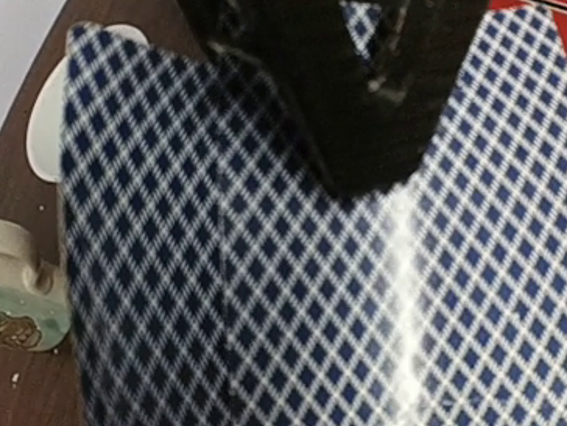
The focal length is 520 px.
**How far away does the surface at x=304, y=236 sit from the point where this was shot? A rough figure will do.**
7 cm

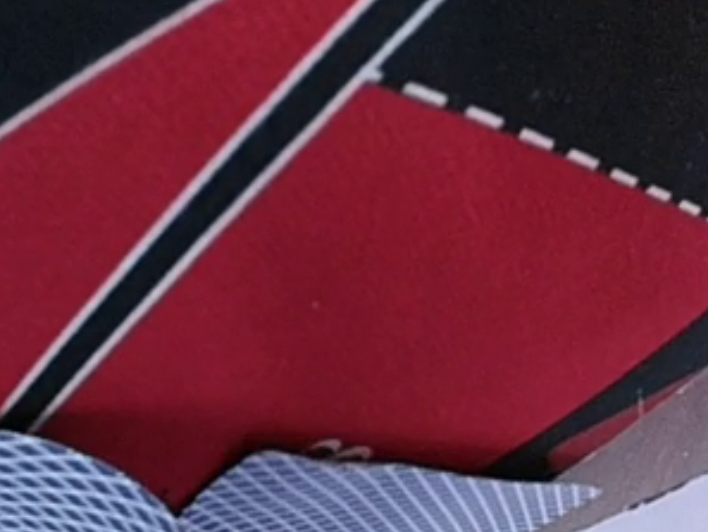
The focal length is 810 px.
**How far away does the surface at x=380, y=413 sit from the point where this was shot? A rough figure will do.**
11 cm

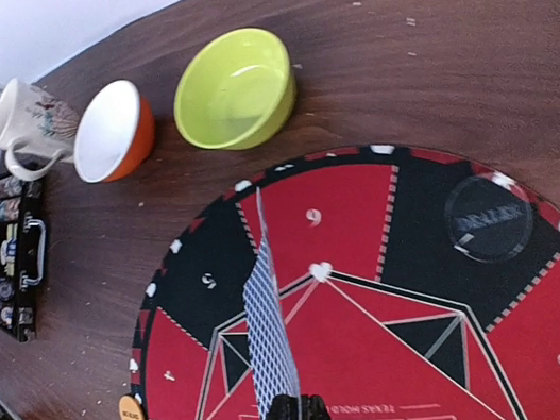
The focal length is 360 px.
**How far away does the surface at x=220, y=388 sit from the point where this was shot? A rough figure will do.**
30 cm

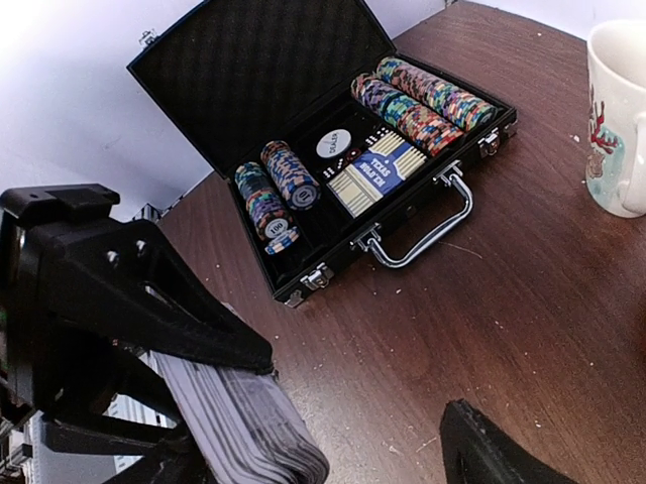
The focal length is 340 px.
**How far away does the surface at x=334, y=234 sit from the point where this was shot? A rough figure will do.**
33 cm

